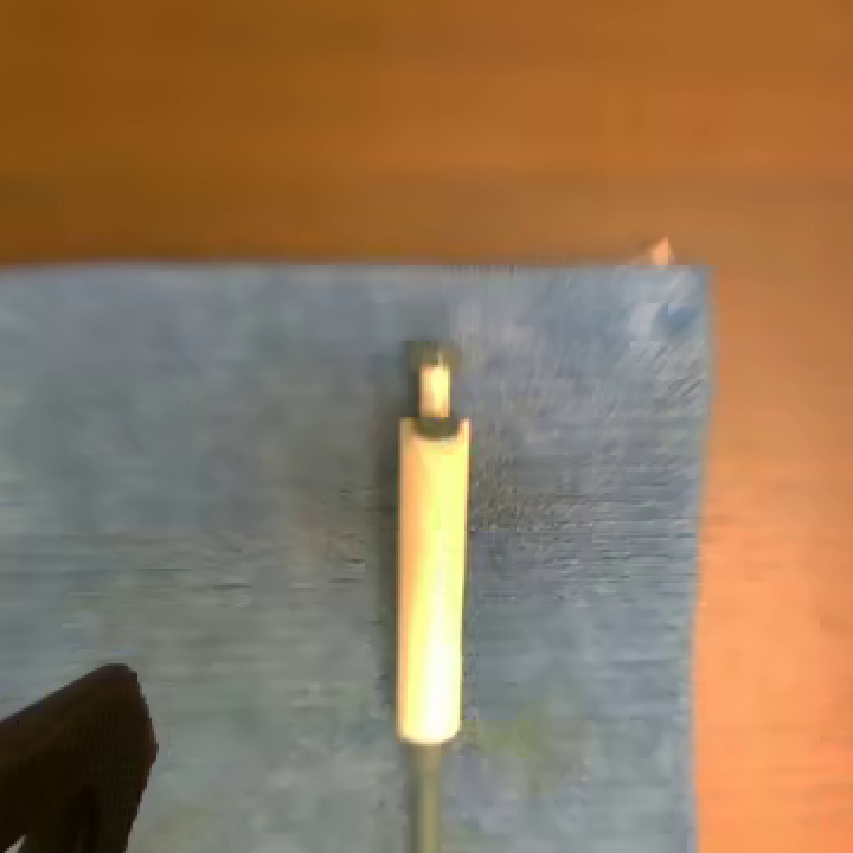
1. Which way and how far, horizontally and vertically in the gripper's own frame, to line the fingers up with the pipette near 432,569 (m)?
Left: 0.037 meters, then down: 0.105 meters.
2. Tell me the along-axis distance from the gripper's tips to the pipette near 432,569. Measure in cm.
16.7 centimeters.
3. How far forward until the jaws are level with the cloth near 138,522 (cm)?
17.1 centimeters.
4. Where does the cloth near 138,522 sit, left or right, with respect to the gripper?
Left.
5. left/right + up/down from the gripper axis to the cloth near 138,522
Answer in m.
Left: 0.153 meters, then down: 0.091 meters.
